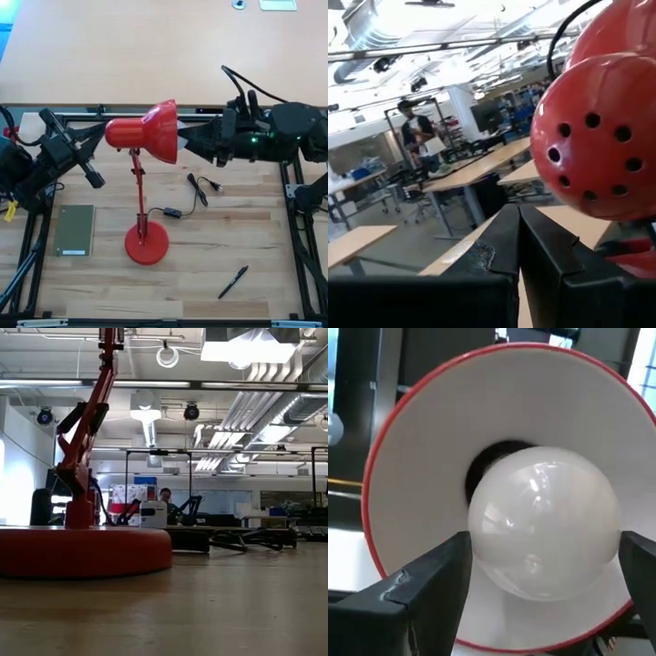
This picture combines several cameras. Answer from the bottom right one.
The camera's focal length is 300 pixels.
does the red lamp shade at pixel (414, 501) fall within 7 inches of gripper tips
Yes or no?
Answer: yes
